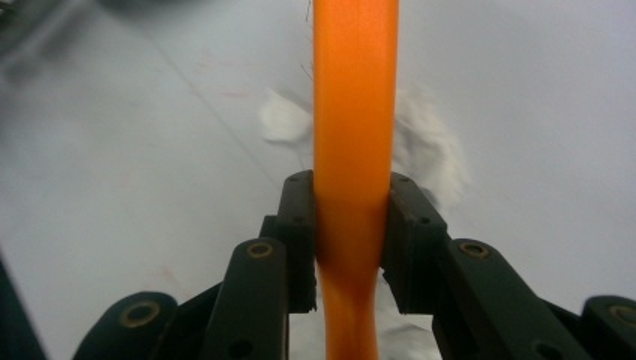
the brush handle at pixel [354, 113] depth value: 8.4 centimeters
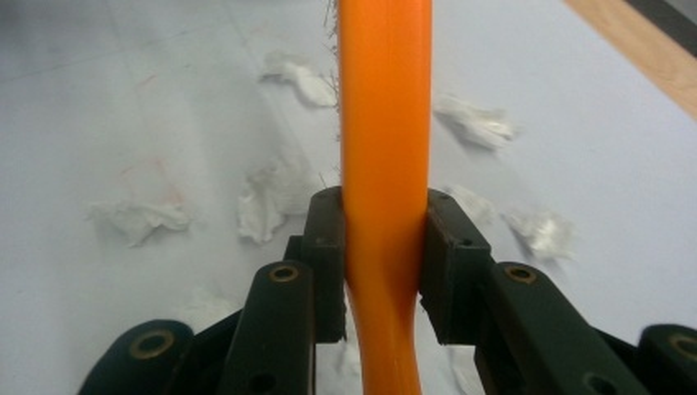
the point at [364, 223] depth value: 9.0 centimeters
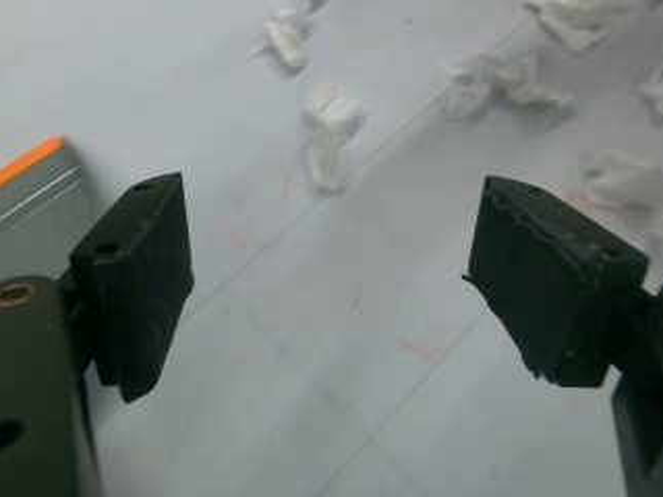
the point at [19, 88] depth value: 26.8 centimeters
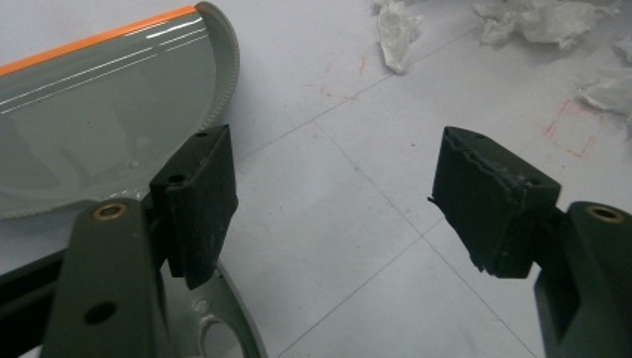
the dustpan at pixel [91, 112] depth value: 19.2 centimeters
